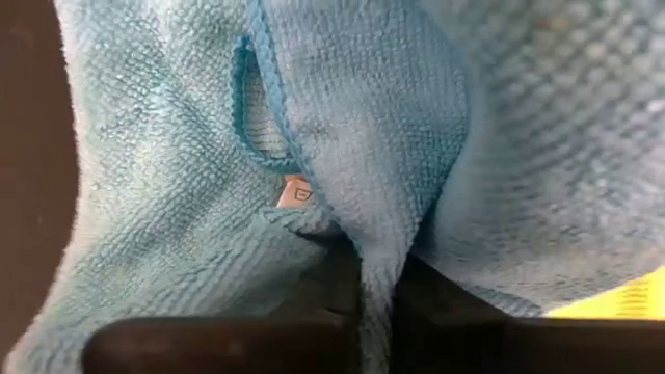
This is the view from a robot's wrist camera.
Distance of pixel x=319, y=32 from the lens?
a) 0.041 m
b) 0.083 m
b)
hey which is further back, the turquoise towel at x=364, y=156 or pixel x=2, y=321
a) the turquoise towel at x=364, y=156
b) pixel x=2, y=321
b)
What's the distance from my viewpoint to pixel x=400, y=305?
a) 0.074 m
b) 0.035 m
a)
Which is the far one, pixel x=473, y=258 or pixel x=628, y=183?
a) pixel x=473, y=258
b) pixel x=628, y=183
a)
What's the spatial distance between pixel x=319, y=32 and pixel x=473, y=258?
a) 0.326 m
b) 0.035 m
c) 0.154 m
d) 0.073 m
d)
